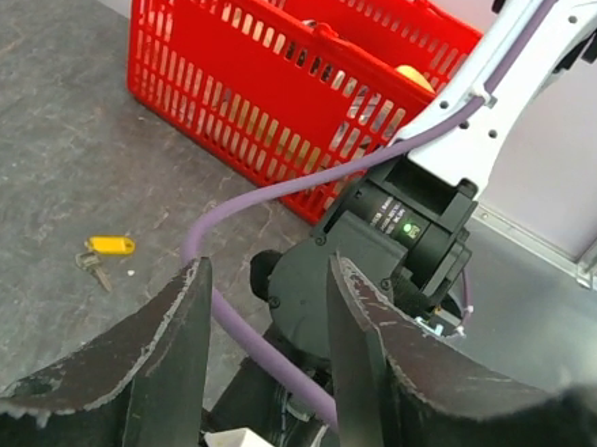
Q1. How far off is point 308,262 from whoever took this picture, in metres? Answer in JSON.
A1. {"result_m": 0.276}

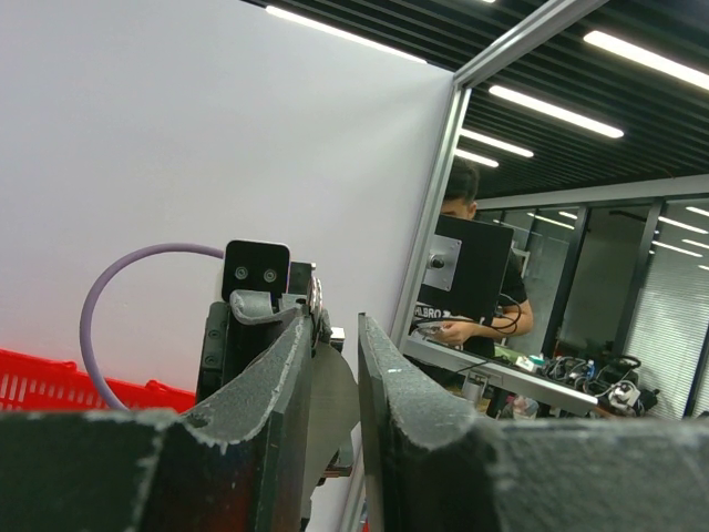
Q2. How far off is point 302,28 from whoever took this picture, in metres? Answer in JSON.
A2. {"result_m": 0.853}

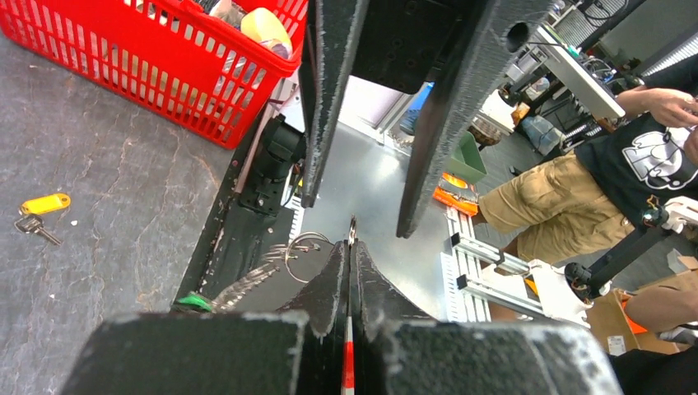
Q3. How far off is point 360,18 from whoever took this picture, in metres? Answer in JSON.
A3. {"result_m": 0.120}

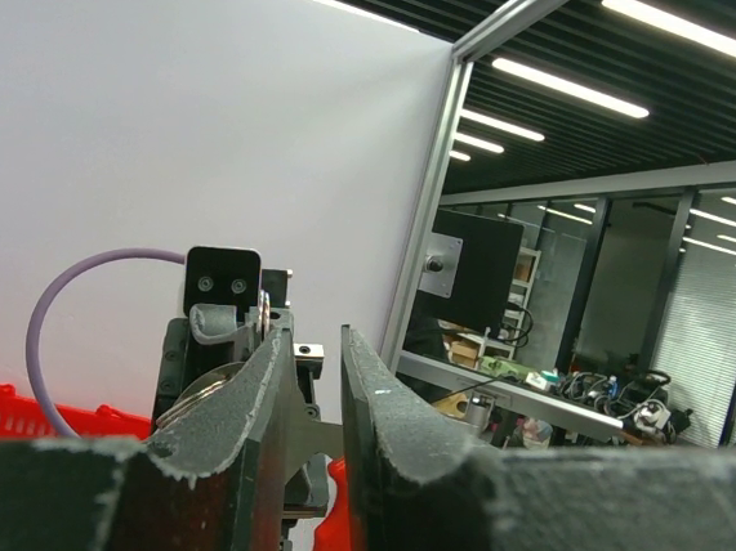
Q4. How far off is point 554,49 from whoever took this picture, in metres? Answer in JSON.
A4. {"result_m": 3.389}

